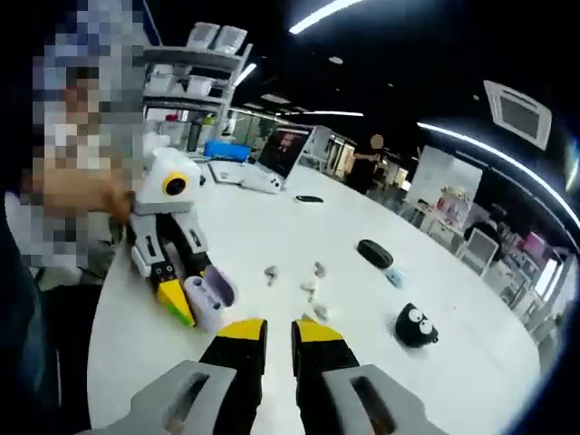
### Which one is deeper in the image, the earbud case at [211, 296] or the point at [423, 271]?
point at [423, 271]

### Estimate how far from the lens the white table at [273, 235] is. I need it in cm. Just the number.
36.5

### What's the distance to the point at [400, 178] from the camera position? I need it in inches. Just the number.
179.2

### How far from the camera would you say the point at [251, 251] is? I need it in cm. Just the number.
29.8

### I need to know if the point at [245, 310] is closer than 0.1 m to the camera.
No

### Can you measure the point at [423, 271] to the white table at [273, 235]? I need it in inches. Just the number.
16.0

